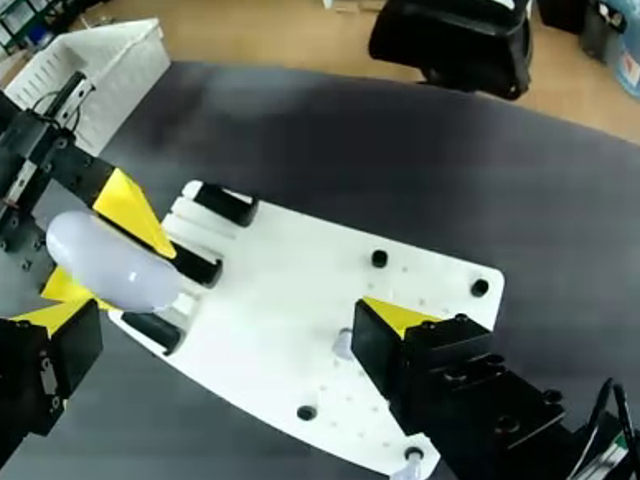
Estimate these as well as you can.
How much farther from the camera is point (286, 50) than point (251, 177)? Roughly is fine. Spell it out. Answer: One hundred twenty-nine centimetres
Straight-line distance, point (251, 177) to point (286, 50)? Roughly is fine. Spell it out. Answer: One hundred fifty-eight centimetres
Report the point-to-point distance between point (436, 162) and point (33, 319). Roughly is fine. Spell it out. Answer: Thirty centimetres
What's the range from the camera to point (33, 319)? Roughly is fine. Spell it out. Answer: Seven centimetres
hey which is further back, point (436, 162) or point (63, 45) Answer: Point (63, 45)
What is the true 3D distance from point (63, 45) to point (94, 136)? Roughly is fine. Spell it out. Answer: Thirty-six centimetres
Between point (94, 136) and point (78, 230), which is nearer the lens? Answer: Point (78, 230)
